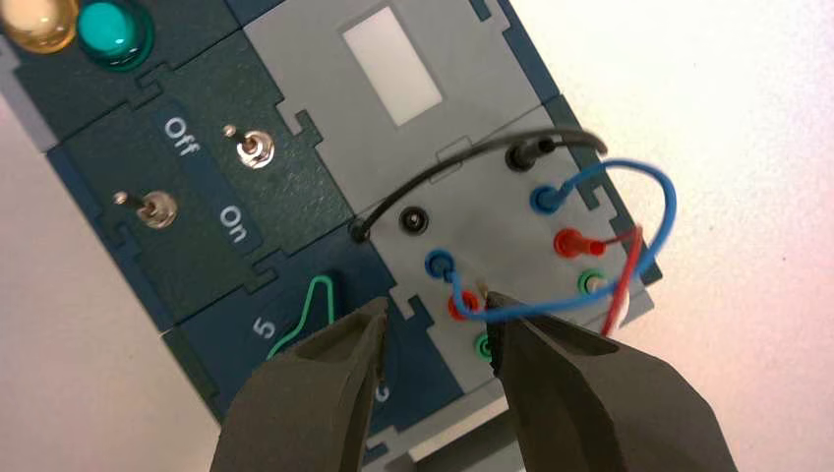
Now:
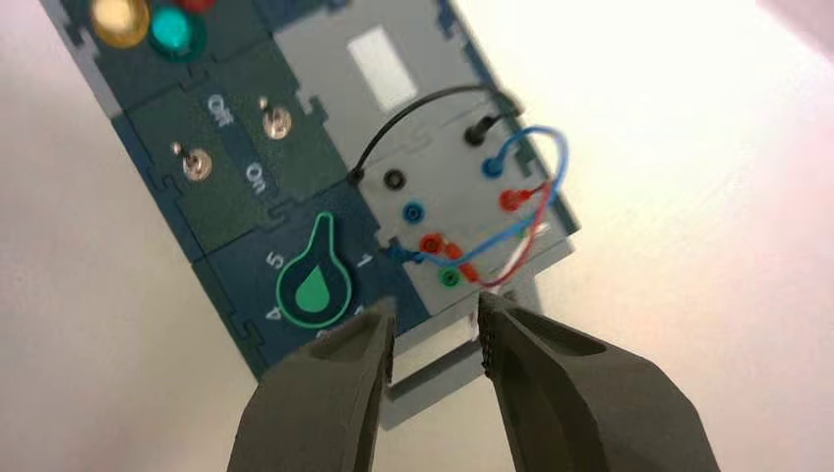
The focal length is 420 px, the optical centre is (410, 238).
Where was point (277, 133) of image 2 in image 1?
[257, 161]
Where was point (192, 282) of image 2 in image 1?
hidden
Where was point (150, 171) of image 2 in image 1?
[101, 218]
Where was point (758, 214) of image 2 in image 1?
out of view
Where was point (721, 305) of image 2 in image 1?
[831, 338]
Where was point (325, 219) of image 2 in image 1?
[321, 285]
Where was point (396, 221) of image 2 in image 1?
[417, 275]
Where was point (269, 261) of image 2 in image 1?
[257, 329]
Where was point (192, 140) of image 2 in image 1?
[148, 176]
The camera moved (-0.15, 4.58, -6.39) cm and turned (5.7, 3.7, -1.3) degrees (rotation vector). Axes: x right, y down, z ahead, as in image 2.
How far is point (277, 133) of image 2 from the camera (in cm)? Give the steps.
In image 1: (257, 161)
Lens distortion: small
Without the rotation = (257, 161) rotated by (-5.7, -3.7, 1.3) degrees = (229, 198)
Parallax in y = 198 - 133 = 65 px
Pixels from centre = 198 - 238 = -40 px
Depth = (focal length × move down - pixels from centre × move ahead) / parallax = (420 × 4.58 - (-40) × (-6.39)) / 65 = (1923.6 - 255.6) / 65 = 1668 / 65 = 25.7 cm
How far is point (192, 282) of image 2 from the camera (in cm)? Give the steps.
In image 1: hidden, so can't triangulate
Depth by eye ≈ 32.7 cm
